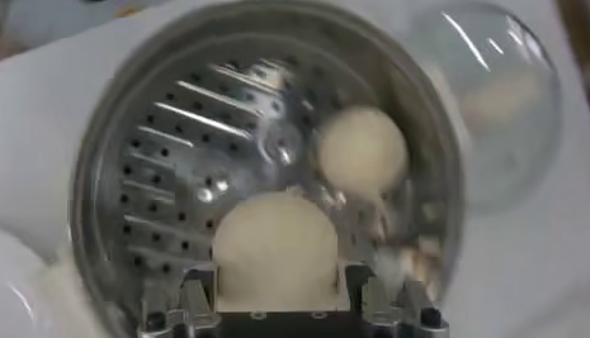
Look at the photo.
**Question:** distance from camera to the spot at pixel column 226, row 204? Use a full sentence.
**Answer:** Seen from the camera, the spot at pixel column 226, row 204 lies at a depth of 35.7 cm.

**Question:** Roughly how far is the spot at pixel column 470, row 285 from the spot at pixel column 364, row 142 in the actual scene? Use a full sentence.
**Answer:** Going straight from the spot at pixel column 470, row 285 to the spot at pixel column 364, row 142 covers 37.5 cm.

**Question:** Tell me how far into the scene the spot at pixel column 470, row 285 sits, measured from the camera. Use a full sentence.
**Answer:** From the lens, the spot at pixel column 470, row 285 is about 60.9 cm away.

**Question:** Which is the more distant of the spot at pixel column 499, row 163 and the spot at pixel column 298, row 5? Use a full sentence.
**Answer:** Measured from the camera, the farther of the spot at pixel column 499, row 163 and the spot at pixel column 298, row 5 is the spot at pixel column 499, row 163.

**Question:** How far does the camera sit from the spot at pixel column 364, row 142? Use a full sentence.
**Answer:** Measured from the camera, the spot at pixel column 364, row 142 is 34.6 cm away.

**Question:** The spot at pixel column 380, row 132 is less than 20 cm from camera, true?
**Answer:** No.

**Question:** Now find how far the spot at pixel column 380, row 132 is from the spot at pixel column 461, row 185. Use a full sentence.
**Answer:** As the crow flies, the spot at pixel column 461, row 185 to the spot at pixel column 380, row 132 is 7.8 cm.

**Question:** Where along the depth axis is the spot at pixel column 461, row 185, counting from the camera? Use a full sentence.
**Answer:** As far as I can tell, the spot at pixel column 461, row 185 is 34.8 cm from the camera.

